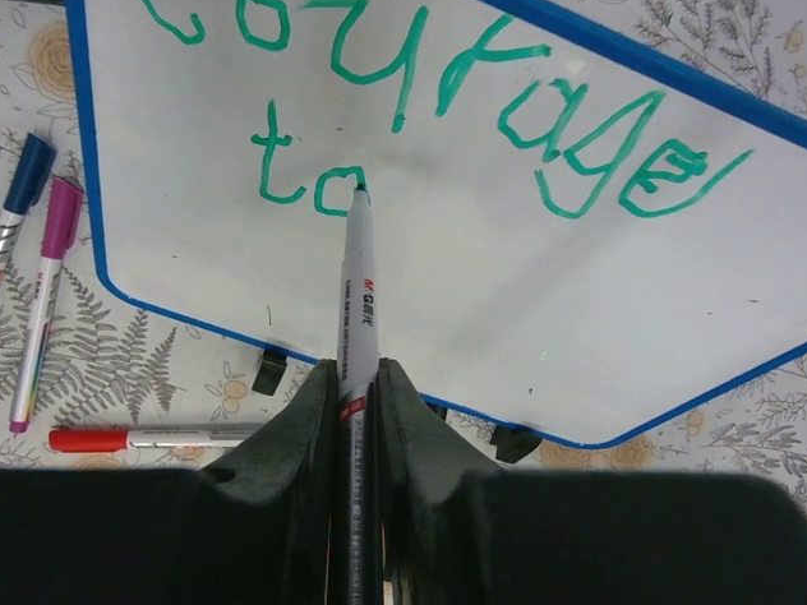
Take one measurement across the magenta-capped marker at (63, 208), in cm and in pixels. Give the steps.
Real span ≈ 4.2 cm
Edges: (55, 258), (69, 180)
Span in the image = sqrt((69 - 55)^2 + (258 - 180)^2) = 79 px
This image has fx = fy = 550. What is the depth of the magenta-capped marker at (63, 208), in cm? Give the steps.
Distance = focal length * real span / span in the image = 550 * 4.2 / 79 = 29.2 cm
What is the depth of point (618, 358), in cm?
25.4
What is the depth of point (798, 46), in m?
0.34
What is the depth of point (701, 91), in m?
0.15
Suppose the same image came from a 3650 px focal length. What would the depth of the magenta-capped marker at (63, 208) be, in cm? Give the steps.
Distance = focal length * real span / span in the image = 3650 * 4.2 / 79 = 194.1 cm
